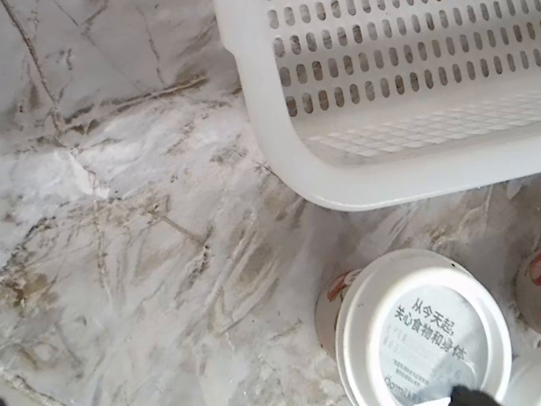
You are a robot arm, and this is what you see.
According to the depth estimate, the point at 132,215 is 266 mm from the camera.
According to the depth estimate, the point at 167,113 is 271 mm from the camera.
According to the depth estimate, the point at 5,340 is 251 mm from the camera.
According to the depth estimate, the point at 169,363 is 271 mm from the camera.
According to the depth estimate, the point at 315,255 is 292 mm from the camera.
